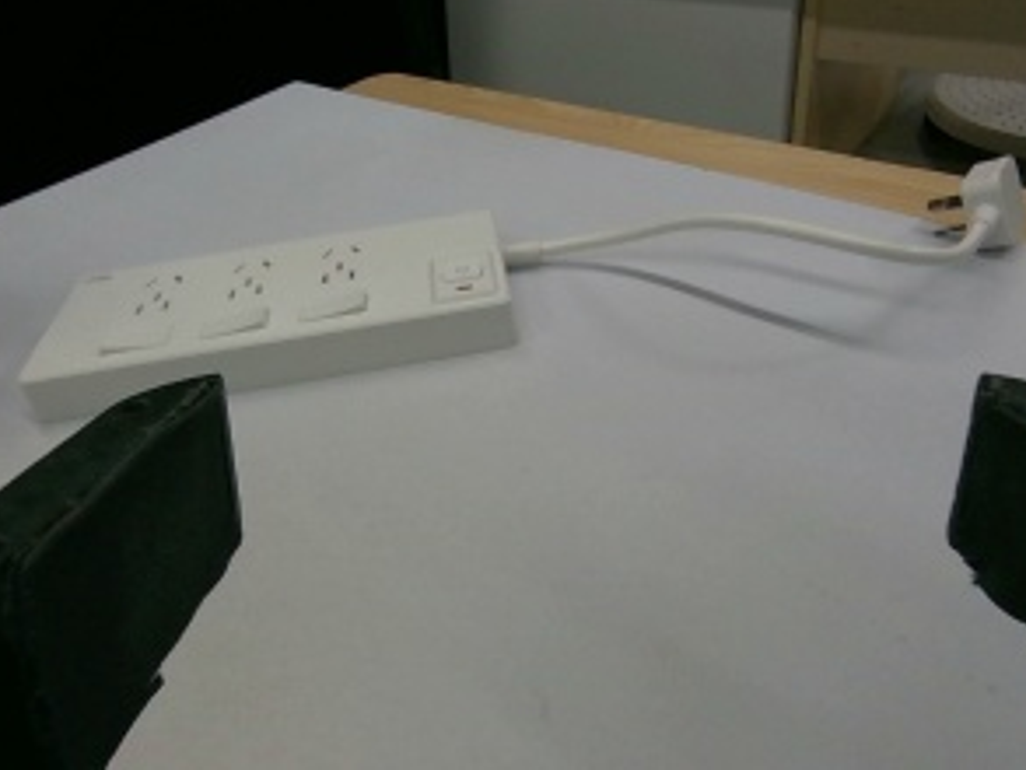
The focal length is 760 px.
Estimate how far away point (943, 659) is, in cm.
20.4
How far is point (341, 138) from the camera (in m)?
0.56
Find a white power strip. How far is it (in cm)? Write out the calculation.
Location: (337, 306)
Endpoints: (31, 354), (505, 277)
Span in pixels = √((505 - 31)² + (354 - 277)²) = 480 px
Real span ≈ 21.2 cm
Depth = focal length · real span / span in pixels = 760 · 21.2 / 480 = 33.6 cm
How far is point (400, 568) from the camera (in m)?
0.25
